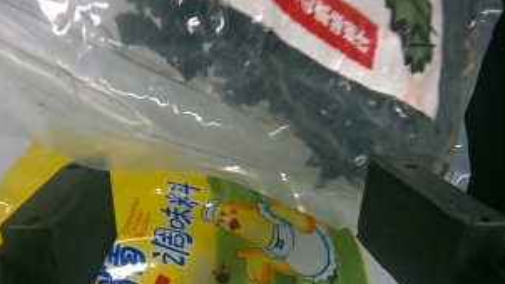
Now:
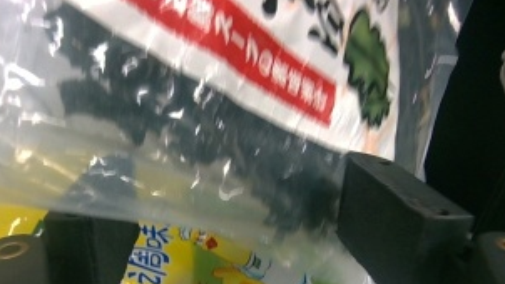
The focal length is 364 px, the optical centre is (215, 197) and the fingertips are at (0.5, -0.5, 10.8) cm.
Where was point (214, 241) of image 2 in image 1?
[237, 222]
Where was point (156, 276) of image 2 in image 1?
[180, 256]
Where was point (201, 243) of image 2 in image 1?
[224, 224]
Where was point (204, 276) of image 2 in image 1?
[228, 256]
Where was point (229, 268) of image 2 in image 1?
[253, 248]
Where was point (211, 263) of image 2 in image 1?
[234, 243]
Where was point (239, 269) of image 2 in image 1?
[263, 250]
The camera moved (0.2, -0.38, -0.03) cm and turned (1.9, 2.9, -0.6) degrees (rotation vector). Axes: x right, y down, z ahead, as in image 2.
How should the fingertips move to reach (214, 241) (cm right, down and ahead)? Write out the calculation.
Same point in image 1: (237, 222)
Lens distortion: small
Corrected for the turn = (237, 222) rotated by (-1.9, -2.9, 0.6) degrees = (218, 234)
Shift in y = 234 − 241 = -7 px, too small to triangulate
Estimated depth ≈ 20.1 cm
Right of the camera = (x − centre x) × depth / focal length = (214 − 215) × 20.1 / 364 = -0.1 cm
Down from the camera = (y − centre y) × depth / focal length = (241 − 197) × 20.1 / 364 = 2.4 cm
From the fingertips = (right, down, depth) − fingertips = (-0.1, 2.4, 20.1) − (0.5, -0.5, 10.8) = (-0.6, 2.9, 9.3) cm
Between the fingers? no
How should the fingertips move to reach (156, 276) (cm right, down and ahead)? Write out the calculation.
Same point in image 1: (180, 256)
Lens distortion: small
Corrected for the turn = (180, 256) rotated by (-1.9, -2.9, 0.6) degrees = (160, 268)
Shift in y = 268 − 276 = -8 px, too small to triangulate
Estimated depth ≈ 17.3 cm
Right of the camera = (x − centre x) × depth / focal length = (156 − 215) × 17.3 / 364 = -2.8 cm
Down from the camera = (y − centre y) × depth / focal length = (276 − 197) × 17.3 / 364 = 3.8 cm
From the fingertips = (right, down, depth) − fingertips = (-2.8, 3.8, 17.3) − (0.5, -0.5, 10.8) = (-3.3, 4.3, 6.5) cm
Between the fingers? no
